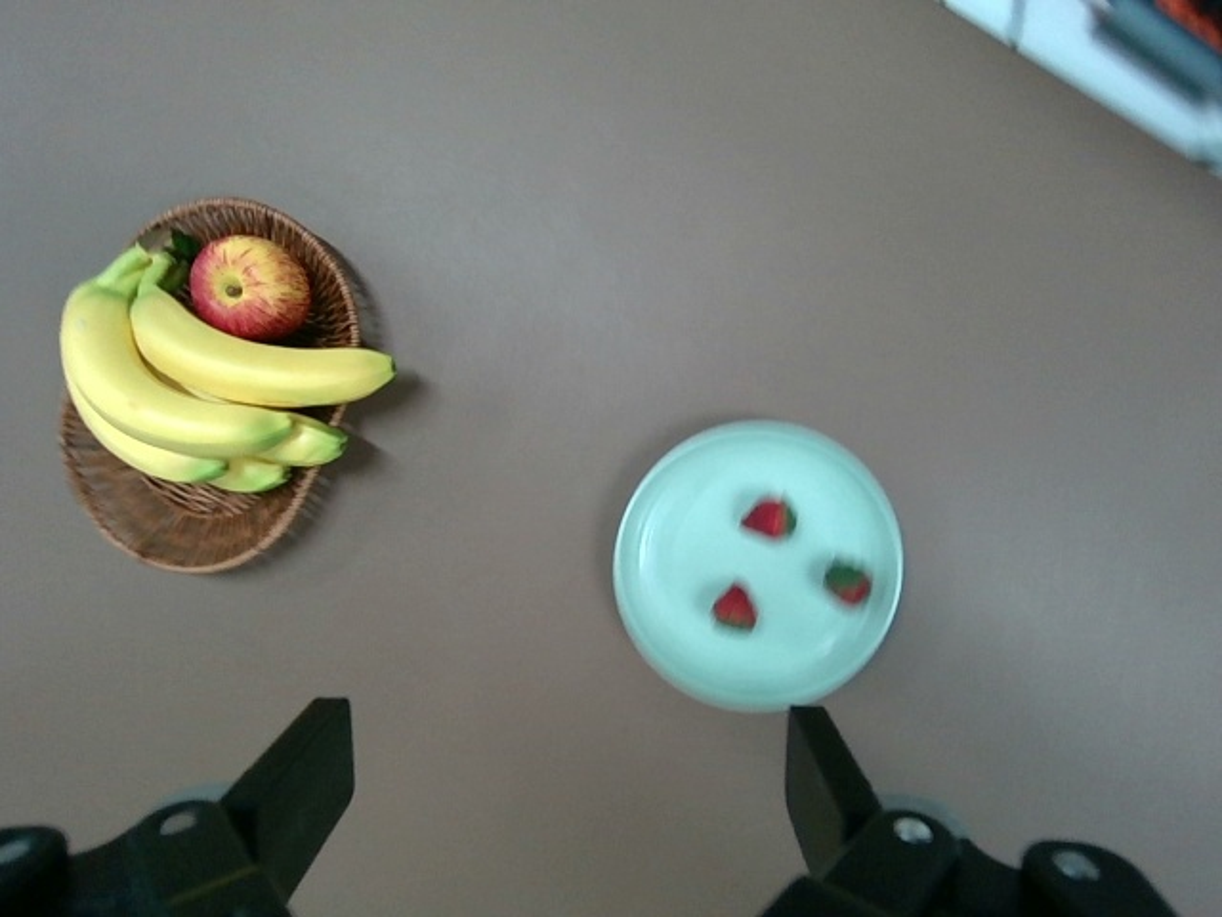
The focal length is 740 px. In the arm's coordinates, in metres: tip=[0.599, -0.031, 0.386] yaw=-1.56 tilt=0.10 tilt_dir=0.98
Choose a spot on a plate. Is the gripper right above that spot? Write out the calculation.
Plate: pixel (684, 545)
Spot straight below the gripper: (646, 536)
Gap right in the picture ~ 0.027 m
Gap up in the picture ~ -0.007 m
Picture right, in the arm's axes = (cos(yaw), sin(yaw)) = (cos(-1.56), sin(-1.56)) = (0.011, -1.000)
Picture up, in the arm's axes = (-sin(yaw), cos(yaw)) = (1.000, 0.011)
Move = gap right * picture right + gap up * picture up = 0.027 * (0.011, -1.000) + (-0.007) * (1.000, 0.011) = (-0.007, -0.027) m
Target = tip + move = (0.599, -0.031) + (-0.007, -0.027) = (0.592, -0.058) m
Distance to move = sqrt((-0.007)**2 + (-0.027)**2) = 0.028 m
Lined up (within 0.02 m)? 0.028 >= 0.02, so no
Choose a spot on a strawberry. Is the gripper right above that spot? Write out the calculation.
Strawberry: pixel (770, 516)
Spot straight below the gripper: (646, 536)
Gap right in the picture ~ 0.087 m
Gap up in the picture ~ 0.015 m
Picture right, in the arm's axes = (cos(yaw), sin(yaw)) = (cos(-1.56), sin(-1.56)) = (0.011, -1.000)
Picture up, in the arm's axes = (-sin(yaw), cos(yaw)) = (1.000, 0.011)
Move = gap right * picture right + gap up * picture up = 0.087 * (0.011, -1.000) + 0.015 * (1.000, 0.011) = (0.016, -0.087) m
Target = tip + move = (0.599, -0.031) + (0.016, -0.087) = (0.615, -0.118) m
Distance to move = sqrt(0.016**2 + (-0.087)**2) = 0.088 m
Lined up (within 0.02 m)? 0.088 >= 0.02, so no
